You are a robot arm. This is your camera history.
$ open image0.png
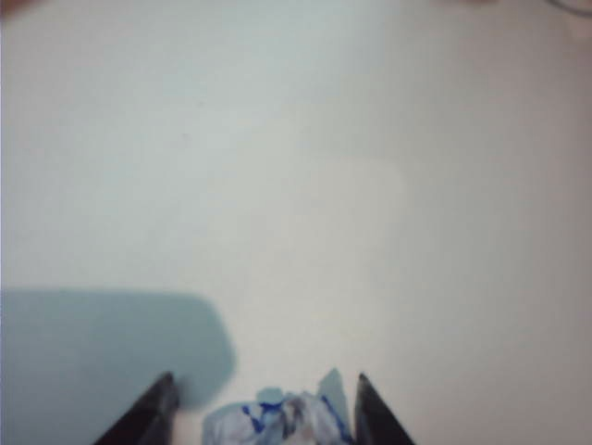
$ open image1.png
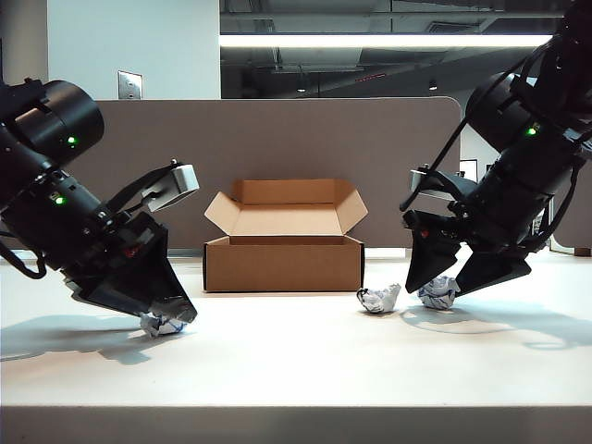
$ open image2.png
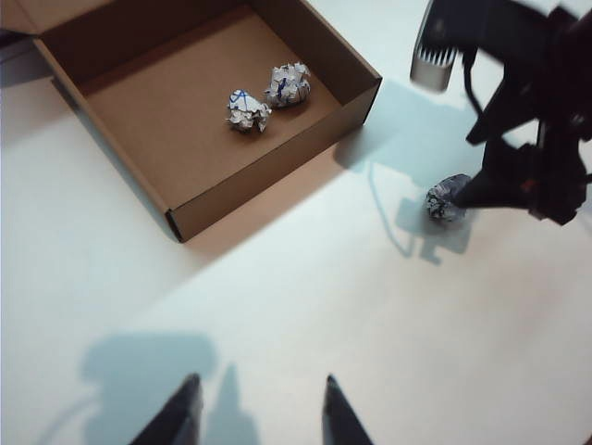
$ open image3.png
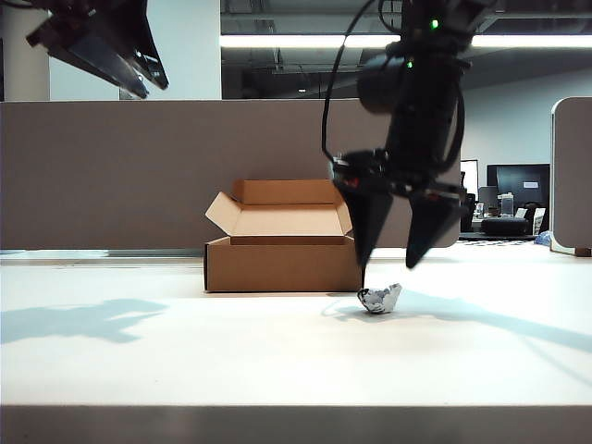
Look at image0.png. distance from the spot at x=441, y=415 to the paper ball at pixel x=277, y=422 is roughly 4.6 centimetres
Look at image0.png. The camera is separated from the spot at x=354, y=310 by 12.1 centimetres.
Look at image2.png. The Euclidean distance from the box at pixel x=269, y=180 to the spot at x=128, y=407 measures 19.7 centimetres.
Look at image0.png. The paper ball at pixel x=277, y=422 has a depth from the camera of 10.7 centimetres.
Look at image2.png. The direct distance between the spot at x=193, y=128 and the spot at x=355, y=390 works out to 25.9 centimetres.
